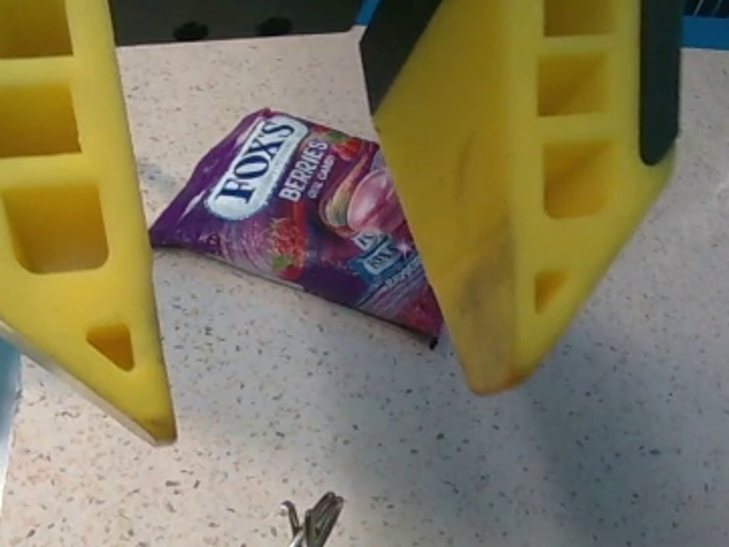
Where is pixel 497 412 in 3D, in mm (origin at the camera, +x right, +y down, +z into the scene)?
(64, 67, 384)

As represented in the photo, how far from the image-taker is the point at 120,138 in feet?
0.291

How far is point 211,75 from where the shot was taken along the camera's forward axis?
54.8 centimetres

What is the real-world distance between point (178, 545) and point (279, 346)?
0.115 metres

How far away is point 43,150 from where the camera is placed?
94 mm

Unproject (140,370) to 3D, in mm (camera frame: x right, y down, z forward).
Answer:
(-26, 11, 91)

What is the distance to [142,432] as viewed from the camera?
0.096 m

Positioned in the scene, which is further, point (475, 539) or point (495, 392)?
point (475, 539)

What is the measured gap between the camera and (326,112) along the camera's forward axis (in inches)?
21.27

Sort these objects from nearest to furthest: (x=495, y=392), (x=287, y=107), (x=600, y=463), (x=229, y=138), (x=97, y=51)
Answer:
(x=97, y=51) → (x=495, y=392) → (x=600, y=463) → (x=229, y=138) → (x=287, y=107)

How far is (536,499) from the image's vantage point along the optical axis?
1.157ft

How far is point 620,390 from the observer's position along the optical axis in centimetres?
40.9

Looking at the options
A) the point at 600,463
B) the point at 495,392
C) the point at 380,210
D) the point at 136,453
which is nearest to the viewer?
the point at 495,392

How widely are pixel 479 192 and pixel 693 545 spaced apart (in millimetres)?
300

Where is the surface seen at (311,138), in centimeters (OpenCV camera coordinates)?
(-3.1, -7.7, 46.0)

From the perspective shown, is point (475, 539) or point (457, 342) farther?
point (475, 539)

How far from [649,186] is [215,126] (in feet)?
1.397

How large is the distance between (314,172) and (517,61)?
0.342 meters

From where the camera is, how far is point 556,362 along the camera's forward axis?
41.5cm

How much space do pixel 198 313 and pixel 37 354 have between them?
12.00 inches

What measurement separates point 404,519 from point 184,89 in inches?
13.07

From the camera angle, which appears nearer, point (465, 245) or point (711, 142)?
point (465, 245)

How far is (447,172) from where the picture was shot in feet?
0.408
